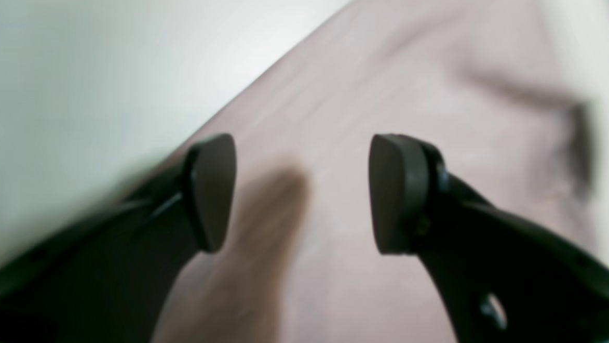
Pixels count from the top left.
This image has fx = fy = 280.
Pixel 471,158 is more remote from the camera than pixel 31,136 by 9 cm.
Pixel 113,109 lies at a distance from pixel 471,158 of about 23 cm.
In the comparison between pixel 362,299 and pixel 113,109, the closer to the camera is pixel 113,109.
Pixel 419,213 appears at a camera distance of 8 cm.
The distance from the camera to pixel 355,75 is 18 cm.
